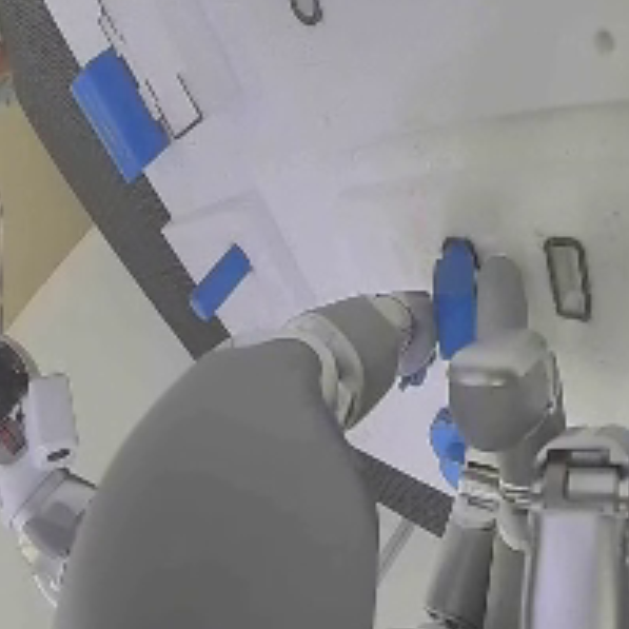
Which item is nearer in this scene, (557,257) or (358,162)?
(557,257)

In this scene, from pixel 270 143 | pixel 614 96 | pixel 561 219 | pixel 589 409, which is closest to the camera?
pixel 614 96

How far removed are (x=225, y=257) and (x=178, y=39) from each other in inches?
3.85

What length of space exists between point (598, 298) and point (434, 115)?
2.37 inches

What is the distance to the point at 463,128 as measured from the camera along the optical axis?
0.107 m

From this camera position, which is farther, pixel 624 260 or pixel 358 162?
pixel 358 162

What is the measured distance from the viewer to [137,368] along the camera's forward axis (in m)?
1.405

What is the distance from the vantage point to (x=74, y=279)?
4.210 feet

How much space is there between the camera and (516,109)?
3.46 inches

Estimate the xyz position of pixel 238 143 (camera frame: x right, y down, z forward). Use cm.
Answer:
(-3.6, -6.3, 19.6)

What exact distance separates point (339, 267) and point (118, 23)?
135 millimetres

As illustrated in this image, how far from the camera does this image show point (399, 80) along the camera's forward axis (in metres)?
0.108

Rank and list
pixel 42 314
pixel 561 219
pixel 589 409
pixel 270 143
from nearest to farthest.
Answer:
pixel 561 219 → pixel 589 409 → pixel 270 143 → pixel 42 314

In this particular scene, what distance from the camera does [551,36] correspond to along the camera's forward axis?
73mm

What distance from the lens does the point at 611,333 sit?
102 millimetres

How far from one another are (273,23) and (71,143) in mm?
406

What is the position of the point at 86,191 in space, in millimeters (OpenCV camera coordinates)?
(-284, -126, 503)

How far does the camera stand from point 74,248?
1303mm

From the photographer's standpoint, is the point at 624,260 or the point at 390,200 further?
the point at 390,200

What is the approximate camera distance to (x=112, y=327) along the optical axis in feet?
4.441

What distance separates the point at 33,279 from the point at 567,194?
1.495 meters

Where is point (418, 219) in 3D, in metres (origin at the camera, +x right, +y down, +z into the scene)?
(0.034, -0.026, 0.138)

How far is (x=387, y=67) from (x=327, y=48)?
0.071 feet
